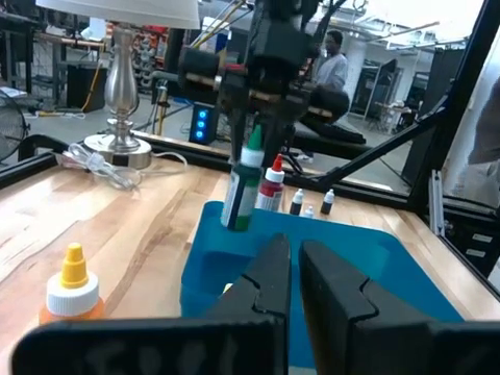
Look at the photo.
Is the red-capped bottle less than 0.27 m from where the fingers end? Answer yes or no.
No
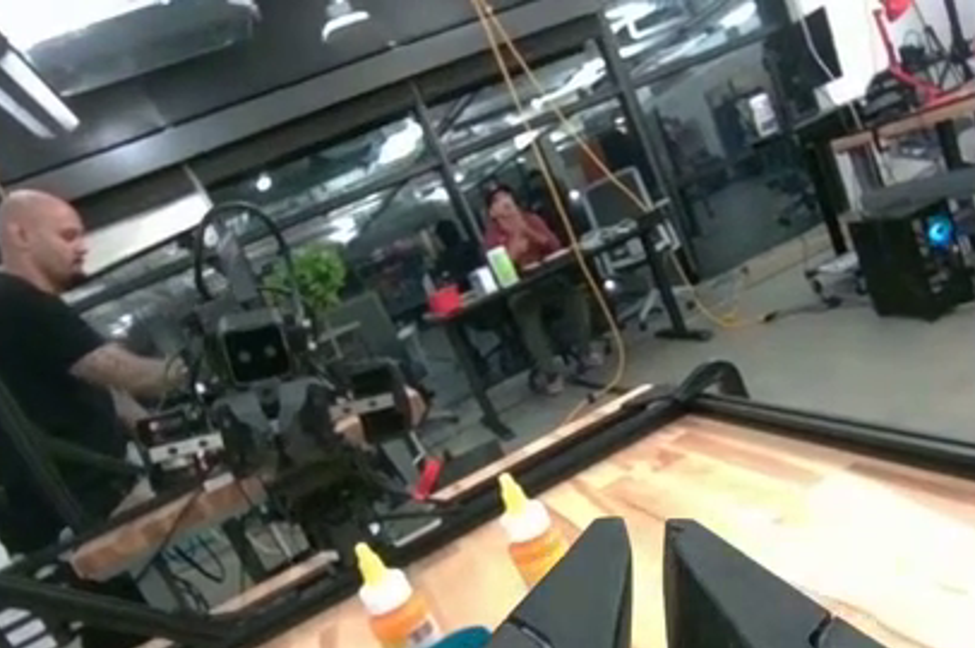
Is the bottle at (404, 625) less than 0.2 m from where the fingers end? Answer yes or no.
No
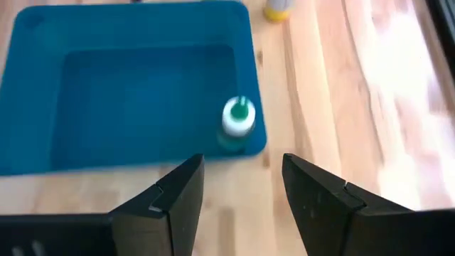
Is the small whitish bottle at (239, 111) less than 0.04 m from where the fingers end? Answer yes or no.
No
